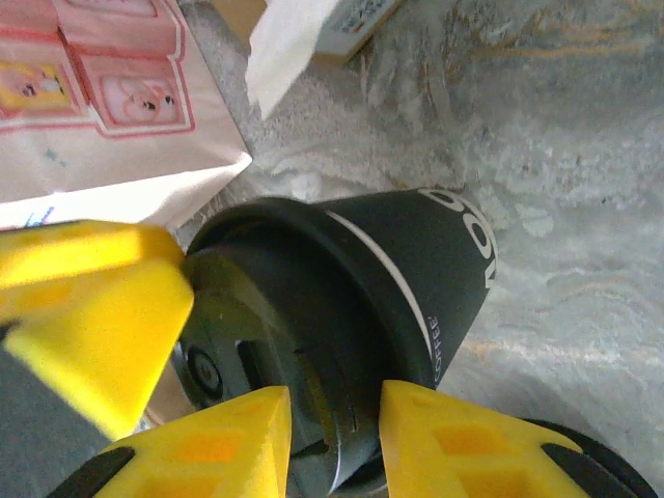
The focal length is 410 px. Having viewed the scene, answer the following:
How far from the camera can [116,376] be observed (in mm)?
88

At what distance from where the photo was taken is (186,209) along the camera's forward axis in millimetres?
288

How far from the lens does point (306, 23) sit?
106 mm

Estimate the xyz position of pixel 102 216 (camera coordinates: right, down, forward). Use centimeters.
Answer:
(-12.7, -1.8, 22.1)

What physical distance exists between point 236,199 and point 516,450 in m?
0.247

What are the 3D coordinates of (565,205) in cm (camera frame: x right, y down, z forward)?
(9.2, -1.7, 15.8)

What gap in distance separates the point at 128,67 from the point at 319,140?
11.2cm

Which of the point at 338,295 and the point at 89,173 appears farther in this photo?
the point at 89,173

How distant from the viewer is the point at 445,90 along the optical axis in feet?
0.572

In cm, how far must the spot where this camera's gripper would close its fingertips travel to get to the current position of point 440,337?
3.7

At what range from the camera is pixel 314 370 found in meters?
0.087

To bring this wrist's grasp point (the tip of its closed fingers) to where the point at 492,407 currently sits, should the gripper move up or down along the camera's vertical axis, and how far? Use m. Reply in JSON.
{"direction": "down", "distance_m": 0.044}

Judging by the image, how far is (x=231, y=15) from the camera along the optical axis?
0.163 metres

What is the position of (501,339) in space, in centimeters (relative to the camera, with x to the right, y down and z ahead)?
(7.9, 4.3, 19.0)

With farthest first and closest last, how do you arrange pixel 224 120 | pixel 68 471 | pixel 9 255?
pixel 224 120 → pixel 9 255 → pixel 68 471

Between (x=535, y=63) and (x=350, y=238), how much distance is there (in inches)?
4.28

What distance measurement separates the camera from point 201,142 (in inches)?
9.34

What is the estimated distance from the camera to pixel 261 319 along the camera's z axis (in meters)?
0.095

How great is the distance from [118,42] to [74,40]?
0.077 feet

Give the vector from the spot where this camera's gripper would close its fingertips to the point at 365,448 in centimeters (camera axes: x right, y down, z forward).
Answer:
(0.7, 1.2, 0.3)

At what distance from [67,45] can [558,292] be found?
0.259 meters

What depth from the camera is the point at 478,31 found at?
16.0cm

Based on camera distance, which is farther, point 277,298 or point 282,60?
point 282,60

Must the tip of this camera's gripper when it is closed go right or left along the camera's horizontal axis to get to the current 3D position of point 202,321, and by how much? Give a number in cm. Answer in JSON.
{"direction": "left", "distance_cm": 3.8}

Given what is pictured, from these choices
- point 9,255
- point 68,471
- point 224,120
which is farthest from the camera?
point 224,120
